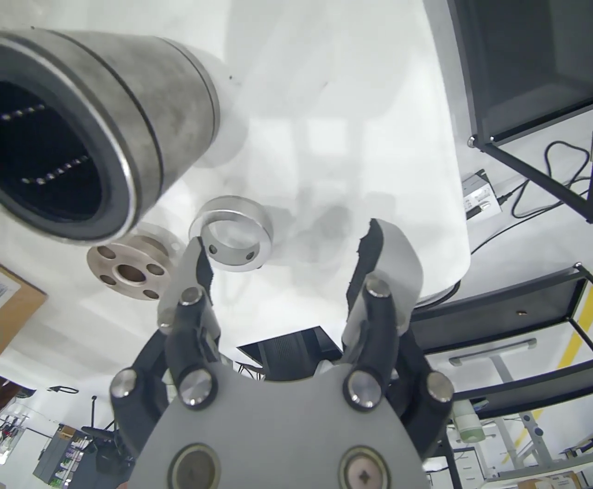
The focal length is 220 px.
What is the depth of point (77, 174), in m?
0.07
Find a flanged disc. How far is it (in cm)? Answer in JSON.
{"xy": [126, 274], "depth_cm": 14.9}
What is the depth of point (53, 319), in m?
0.25
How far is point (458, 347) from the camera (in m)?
1.14
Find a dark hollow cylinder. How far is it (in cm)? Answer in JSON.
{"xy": [153, 106], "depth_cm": 5.5}
